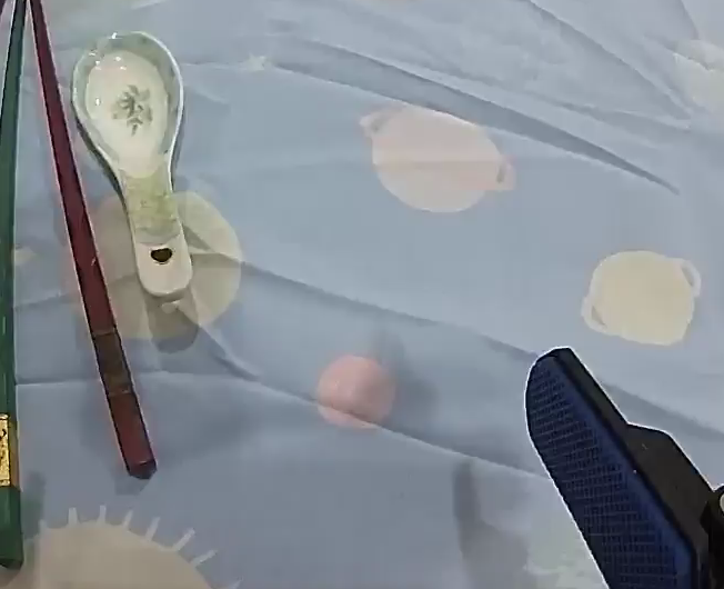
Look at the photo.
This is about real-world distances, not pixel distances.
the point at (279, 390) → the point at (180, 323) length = 3.3 cm
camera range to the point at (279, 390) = 17.6 cm
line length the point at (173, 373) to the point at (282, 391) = 2.9 cm
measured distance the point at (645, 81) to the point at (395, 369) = 15.7 cm
